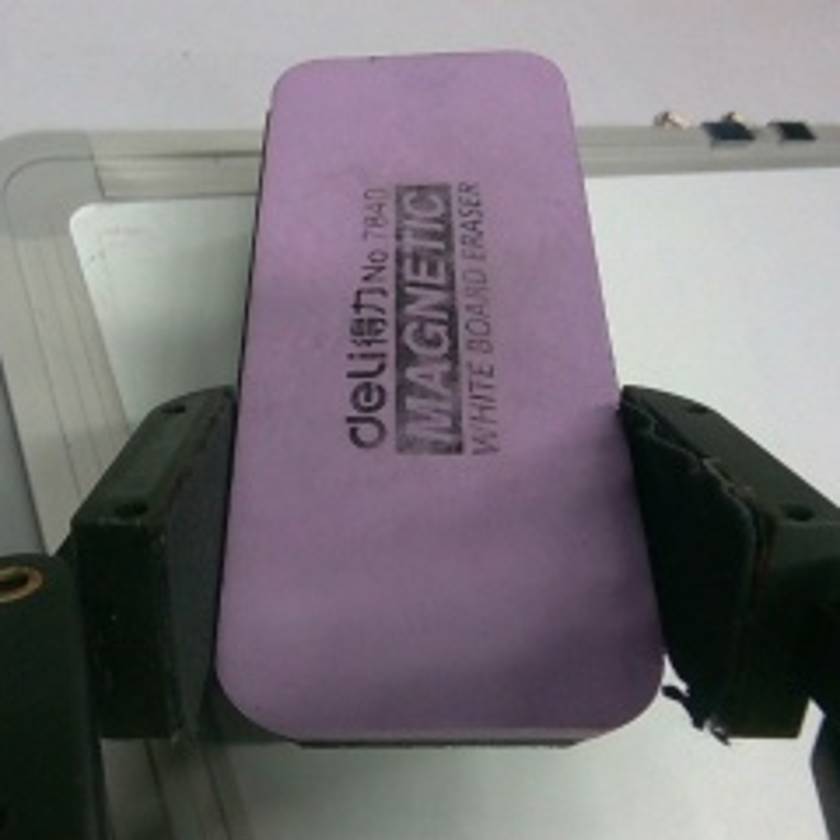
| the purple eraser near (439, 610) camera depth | 7.9 cm |
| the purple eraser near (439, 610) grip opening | 4.4 cm |
